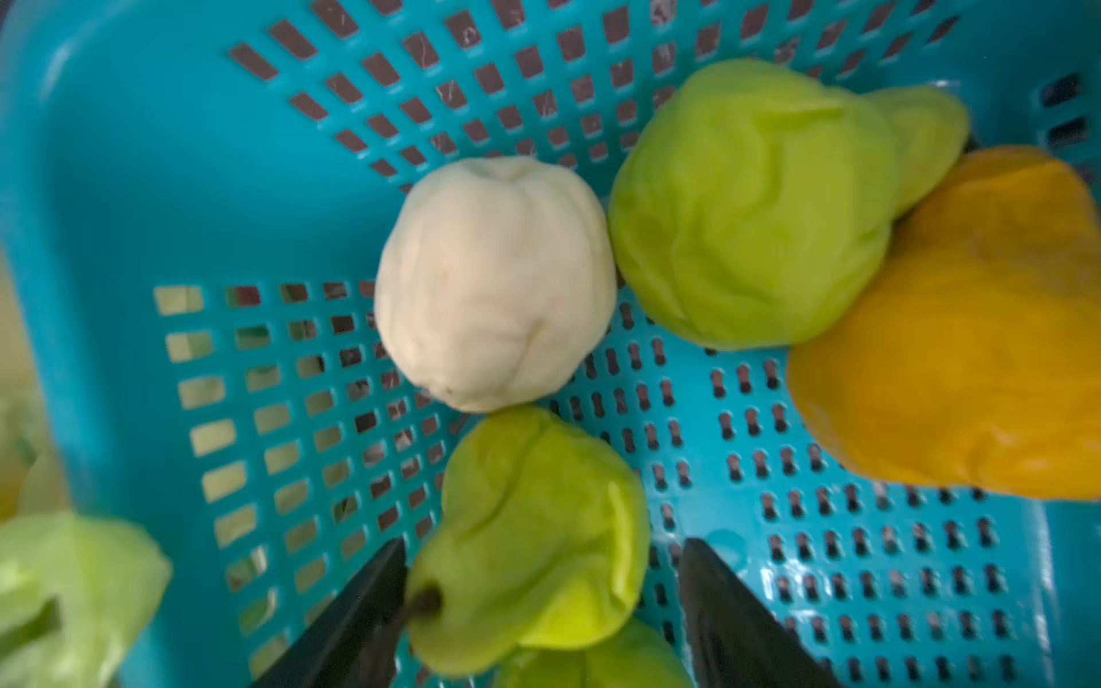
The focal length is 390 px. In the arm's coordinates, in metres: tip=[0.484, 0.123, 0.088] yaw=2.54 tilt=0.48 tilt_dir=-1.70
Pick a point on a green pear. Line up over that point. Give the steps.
Green pear: at (529, 512)
Where the gripper would land: (543, 559)
Offset right in the image ≈ -0.005 m
Offset up in the image ≈ 0.009 m
Image right, in the arm's axes = (cos(yaw), sin(yaw)) = (cos(2.54), sin(2.54)) = (-0.824, 0.566)
Image up, in the arm's axes = (-sin(yaw), cos(yaw)) = (-0.566, -0.824)
Move = offset right · image right + offset up · image up = -0.005 · (-0.824, 0.566) + 0.009 · (-0.566, -0.824) = (-0.001, -0.010) m
Goal = tip + move = (0.484, 0.123) + (-0.001, -0.010) = (0.483, 0.113) m
Length of the move = √((-0.001)² + (-0.010)²) = 0.010 m
Lined up before the move (within 0.02 m)? 0.010 < 0.02, so yes
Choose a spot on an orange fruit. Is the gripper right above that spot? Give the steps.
Orange fruit: at (965, 333)
Where the gripper would land: (543, 559)
Offset right in the image ≈ 0.085 m
Offset up in the image ≈ 0.053 m
Image right, in the arm's axes = (cos(yaw), sin(yaw)) = (cos(2.54), sin(2.54)) = (-0.824, 0.566)
Image up, in the arm's axes = (-sin(yaw), cos(yaw)) = (-0.566, -0.824)
Move = offset right · image right + offset up · image up = 0.085 · (-0.824, 0.566) + 0.053 · (-0.566, -0.824) = (-0.100, 0.004) m
Goal = tip + move = (0.484, 0.123) + (-0.100, 0.004) = (0.384, 0.127) m
Length of the move = √((-0.100)² + 0.004²) = 0.100 m
Lined up (within 0.02 m)? 0.100 ≥ 0.02, so no
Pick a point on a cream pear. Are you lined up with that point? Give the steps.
Cream pear: at (494, 285)
Where the gripper would land: (543, 559)
Offset right in the image ≈ -0.011 m
Offset up in the image ≈ 0.063 m
Image right, in the arm's axes = (cos(yaw), sin(yaw)) = (cos(2.54), sin(2.54)) = (-0.824, 0.566)
Image up, in the arm's axes = (-sin(yaw), cos(yaw)) = (-0.566, -0.824)
Move = offset right · image right + offset up · image up = -0.011 · (-0.824, 0.566) + 0.063 · (-0.566, -0.824) = (-0.027, -0.058) m
Goal = tip + move = (0.484, 0.123) + (-0.027, -0.058) = (0.457, 0.065) m
Length of the move = √((-0.027)² + (-0.058)²) = 0.064 m
Lined up (within 0.02 m)? 0.064 ≥ 0.02, so no
